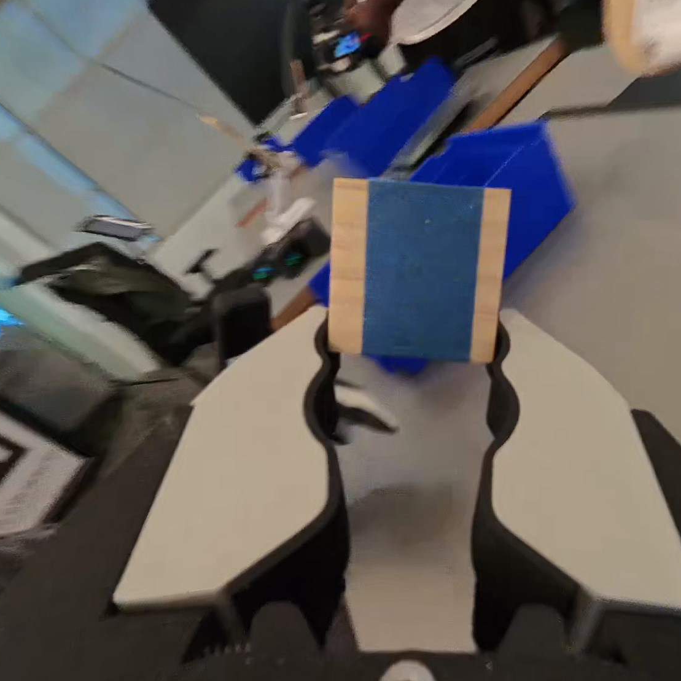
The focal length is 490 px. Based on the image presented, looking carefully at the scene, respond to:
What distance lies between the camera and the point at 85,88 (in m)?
4.695

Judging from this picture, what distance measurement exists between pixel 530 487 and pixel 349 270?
0.202 ft

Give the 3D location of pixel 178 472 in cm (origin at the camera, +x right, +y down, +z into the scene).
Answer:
(-2.4, 2.1, 8.3)

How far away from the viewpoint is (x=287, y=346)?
111 mm

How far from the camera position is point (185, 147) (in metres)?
4.947

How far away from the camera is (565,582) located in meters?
0.059

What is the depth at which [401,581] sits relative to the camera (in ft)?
1.210

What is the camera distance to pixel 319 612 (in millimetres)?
436

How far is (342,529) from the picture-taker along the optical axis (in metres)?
0.077

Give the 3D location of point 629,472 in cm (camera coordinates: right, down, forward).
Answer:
(4.7, 2.1, 7.2)

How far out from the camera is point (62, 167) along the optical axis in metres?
4.891

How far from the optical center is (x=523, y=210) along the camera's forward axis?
50.1 centimetres

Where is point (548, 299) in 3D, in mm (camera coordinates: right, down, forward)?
(207, -41, 456)
